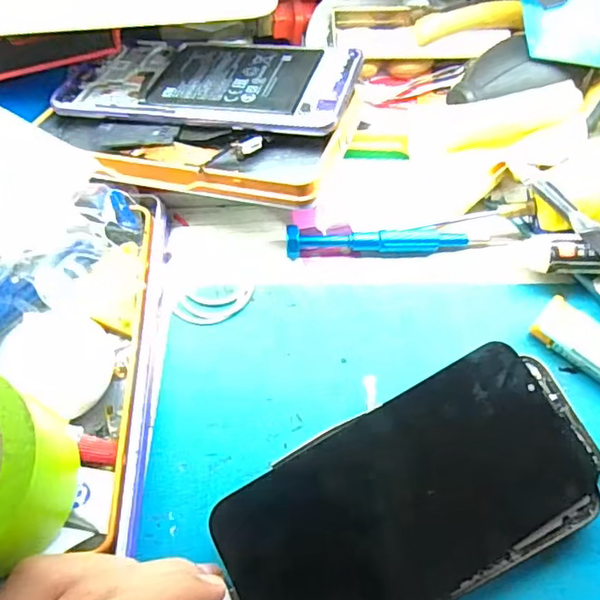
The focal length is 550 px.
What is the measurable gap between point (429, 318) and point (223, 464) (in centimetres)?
11.4

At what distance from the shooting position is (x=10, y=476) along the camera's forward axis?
17.1 cm

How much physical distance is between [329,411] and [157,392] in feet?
0.26

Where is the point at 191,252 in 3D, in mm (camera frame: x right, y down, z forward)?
(-56, -25, 287)

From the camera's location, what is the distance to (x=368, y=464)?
213 millimetres

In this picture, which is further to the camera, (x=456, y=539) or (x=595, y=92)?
(x=595, y=92)

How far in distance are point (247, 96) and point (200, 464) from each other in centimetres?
17.8

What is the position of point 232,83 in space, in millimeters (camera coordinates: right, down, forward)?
(-35, -112, 285)

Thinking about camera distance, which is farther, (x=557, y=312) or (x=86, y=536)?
(x=557, y=312)

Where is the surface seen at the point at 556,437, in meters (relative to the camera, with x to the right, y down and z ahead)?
(0.102, 0.055, 0.218)

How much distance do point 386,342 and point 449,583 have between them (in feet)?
0.33

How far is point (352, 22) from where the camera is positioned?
0.32m

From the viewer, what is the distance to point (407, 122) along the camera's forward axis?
299mm

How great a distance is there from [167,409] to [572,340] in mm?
184

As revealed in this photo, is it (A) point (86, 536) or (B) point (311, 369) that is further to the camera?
(B) point (311, 369)

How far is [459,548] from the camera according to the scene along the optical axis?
204 mm

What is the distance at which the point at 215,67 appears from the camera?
29.8 centimetres

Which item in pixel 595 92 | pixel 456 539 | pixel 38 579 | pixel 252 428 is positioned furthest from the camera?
pixel 595 92

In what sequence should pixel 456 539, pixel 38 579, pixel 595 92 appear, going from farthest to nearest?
1. pixel 595 92
2. pixel 456 539
3. pixel 38 579

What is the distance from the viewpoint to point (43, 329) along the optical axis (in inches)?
9.41

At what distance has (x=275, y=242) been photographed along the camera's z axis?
0.947ft

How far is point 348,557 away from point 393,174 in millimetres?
191

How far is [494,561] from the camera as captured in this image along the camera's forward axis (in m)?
0.20
